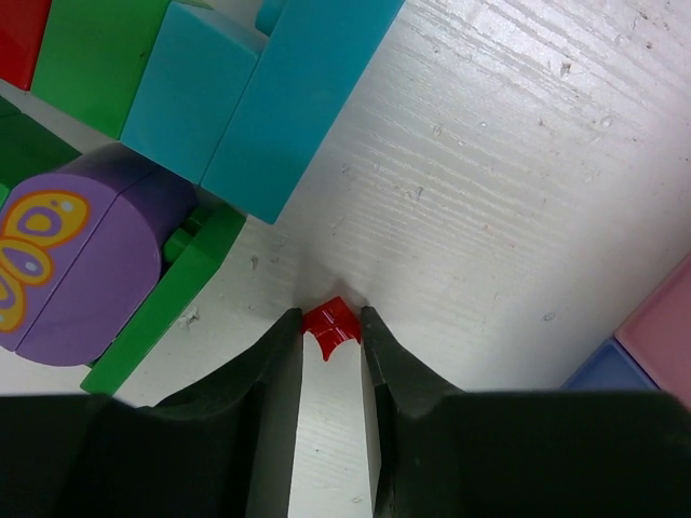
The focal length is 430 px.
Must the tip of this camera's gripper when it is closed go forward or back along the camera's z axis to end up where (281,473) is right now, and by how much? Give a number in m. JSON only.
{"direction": "back", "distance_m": 0.050}

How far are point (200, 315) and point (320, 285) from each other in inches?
1.77

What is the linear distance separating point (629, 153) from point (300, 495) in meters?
0.19

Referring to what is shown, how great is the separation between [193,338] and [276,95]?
10.1cm

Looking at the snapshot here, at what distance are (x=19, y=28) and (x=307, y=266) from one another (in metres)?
0.09

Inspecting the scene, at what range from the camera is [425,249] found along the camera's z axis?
139mm

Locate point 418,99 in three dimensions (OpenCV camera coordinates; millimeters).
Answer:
(20, -45, 118)

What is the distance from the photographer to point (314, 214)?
0.438 feet

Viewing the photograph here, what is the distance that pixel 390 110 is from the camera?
0.390 feet

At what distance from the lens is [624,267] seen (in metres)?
0.14

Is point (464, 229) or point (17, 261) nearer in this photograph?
point (17, 261)

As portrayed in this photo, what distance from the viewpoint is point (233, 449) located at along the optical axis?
0.199ft

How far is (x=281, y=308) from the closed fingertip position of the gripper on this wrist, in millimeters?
18

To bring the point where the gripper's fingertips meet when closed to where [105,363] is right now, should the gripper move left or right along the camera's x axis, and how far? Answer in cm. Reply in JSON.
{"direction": "left", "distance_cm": 6.5}

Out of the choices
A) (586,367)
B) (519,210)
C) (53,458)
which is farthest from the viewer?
(586,367)

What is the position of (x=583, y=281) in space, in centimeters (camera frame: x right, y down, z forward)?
(8.1, 0.6, 14.5)

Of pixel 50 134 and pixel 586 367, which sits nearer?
pixel 50 134

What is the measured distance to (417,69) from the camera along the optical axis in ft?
0.37

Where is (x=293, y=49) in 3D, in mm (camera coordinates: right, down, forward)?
(-11, -42, 84)

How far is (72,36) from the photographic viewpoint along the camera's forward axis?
0.08 meters

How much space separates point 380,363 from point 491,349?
0.08 meters

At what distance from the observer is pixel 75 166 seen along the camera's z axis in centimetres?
10.1

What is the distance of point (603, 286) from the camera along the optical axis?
0.15 meters

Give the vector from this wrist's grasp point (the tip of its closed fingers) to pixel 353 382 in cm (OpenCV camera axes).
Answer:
(0.8, 2.8, 1.7)

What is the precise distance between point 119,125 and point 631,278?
160 mm

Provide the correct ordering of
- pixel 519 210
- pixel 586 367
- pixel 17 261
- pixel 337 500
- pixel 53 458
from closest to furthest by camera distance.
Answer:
pixel 53 458 → pixel 17 261 → pixel 519 210 → pixel 586 367 → pixel 337 500

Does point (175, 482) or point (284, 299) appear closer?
point (175, 482)
